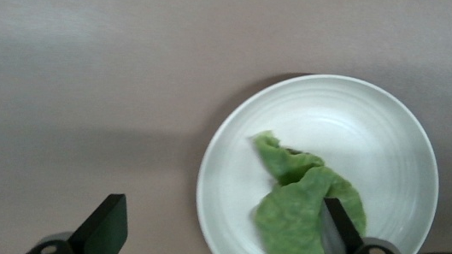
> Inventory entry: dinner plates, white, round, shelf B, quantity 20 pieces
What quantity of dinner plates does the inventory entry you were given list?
20 pieces
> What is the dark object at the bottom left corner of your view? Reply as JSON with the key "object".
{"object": "gripper finger"}
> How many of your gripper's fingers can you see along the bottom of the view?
Two fingers
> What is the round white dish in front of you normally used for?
It is normally used for holding or serving food.
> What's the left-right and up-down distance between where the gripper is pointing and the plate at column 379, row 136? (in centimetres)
right: 12.4; up: 1.0
